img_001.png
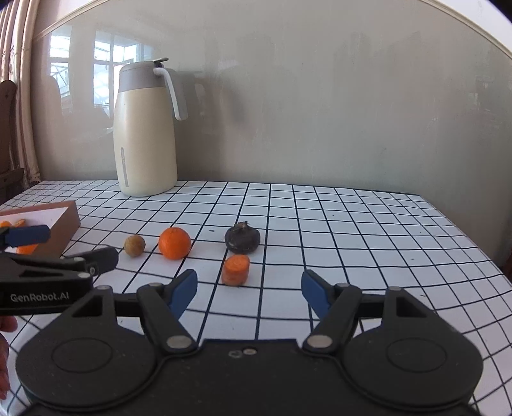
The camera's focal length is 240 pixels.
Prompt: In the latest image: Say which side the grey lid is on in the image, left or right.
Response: left

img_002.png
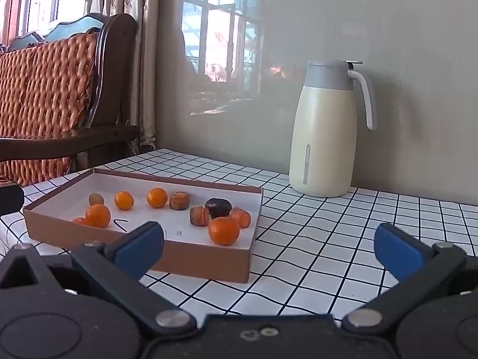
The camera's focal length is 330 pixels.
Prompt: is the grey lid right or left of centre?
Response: right

